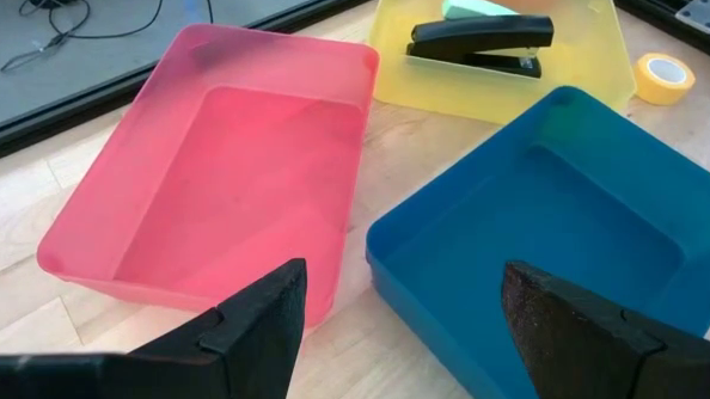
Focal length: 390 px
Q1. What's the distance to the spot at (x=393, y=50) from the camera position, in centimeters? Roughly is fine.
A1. 47

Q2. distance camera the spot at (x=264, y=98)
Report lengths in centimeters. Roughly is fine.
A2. 41

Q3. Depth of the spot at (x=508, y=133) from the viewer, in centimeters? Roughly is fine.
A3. 33

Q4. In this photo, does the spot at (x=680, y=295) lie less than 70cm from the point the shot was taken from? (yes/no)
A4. Yes.

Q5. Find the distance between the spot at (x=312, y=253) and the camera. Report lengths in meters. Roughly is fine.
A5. 0.32

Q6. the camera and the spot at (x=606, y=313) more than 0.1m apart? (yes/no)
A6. No.

